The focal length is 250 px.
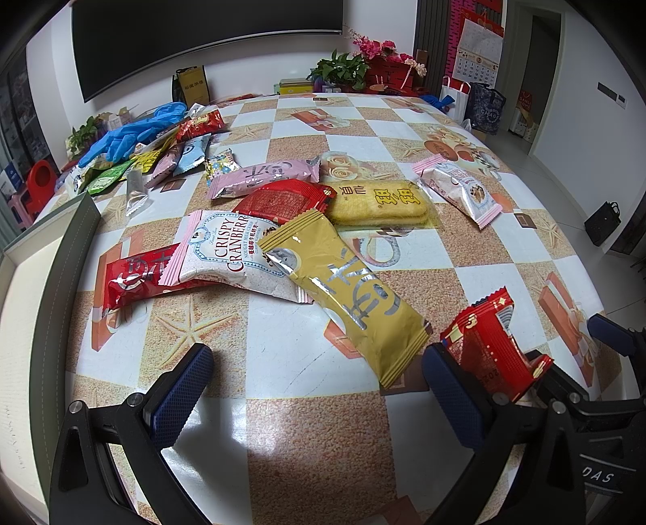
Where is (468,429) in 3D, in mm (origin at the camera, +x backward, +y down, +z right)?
(-57, 51, 50)

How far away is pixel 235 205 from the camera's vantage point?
176mm

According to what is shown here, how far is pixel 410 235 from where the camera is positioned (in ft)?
0.519

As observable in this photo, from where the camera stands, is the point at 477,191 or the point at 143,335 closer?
the point at 143,335

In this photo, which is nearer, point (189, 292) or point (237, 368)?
point (237, 368)

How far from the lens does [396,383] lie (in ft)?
0.337

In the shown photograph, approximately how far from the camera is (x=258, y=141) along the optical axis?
0.250 metres

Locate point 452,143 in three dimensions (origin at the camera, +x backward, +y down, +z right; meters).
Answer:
(-0.257, -0.172, 0.180)

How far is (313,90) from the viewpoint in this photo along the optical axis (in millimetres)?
1010

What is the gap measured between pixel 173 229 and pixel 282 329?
4.70 inches

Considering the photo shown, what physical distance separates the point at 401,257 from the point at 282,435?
0.119m

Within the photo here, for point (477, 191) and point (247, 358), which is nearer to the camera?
point (247, 358)

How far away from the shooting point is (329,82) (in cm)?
107.1

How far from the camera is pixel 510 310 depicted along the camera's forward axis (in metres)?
0.089

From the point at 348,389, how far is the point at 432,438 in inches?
1.89

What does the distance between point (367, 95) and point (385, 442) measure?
509 mm

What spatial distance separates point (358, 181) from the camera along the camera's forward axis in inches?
6.68

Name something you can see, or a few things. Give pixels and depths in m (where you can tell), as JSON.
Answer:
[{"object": "pink packet", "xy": [263, 177], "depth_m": 0.175}, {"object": "yellow rice-cracker pack", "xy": [380, 199], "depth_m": 0.157}, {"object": "small red packet", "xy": [495, 343], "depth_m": 0.085}, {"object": "white cranberry nougat packet", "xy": [234, 250], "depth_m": 0.119}, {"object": "long gold packet", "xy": [347, 290], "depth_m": 0.109}, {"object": "grey-rimmed box", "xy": [61, 250]}]
